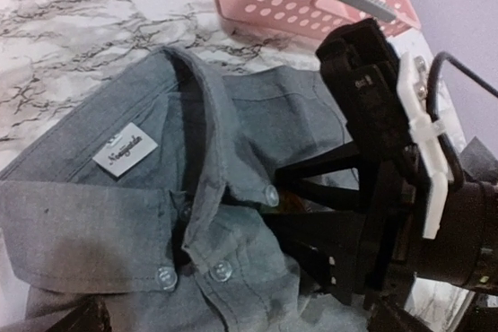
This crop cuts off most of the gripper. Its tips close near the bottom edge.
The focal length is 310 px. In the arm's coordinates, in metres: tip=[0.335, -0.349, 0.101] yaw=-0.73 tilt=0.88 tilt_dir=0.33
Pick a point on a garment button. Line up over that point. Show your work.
Garment button: pixel (222, 270)
Where the gripper would land: (181, 297)
Error right in the image ≈ 0.020 m
Error up in the image ≈ 0.014 m
Image right, in the arm's axes = (cos(yaw), sin(yaw)) = (cos(-0.73), sin(-0.73)) = (0.745, -0.667)
Image up, in the arm's axes = (-sin(yaw), cos(yaw)) = (0.667, 0.745)
Move = error right × image right + error up × image up = 0.020 × (0.745, -0.667) + 0.014 × (0.667, 0.745) = (0.024, -0.003) m
New position = tip + move = (0.335, -0.349) + (0.024, -0.003) = (0.359, -0.352) m
Length of the move = √(0.024² + (-0.003)²) = 0.024 m
Lined up already (within 0.02 m)? 0.024 ≥ 0.02, so no
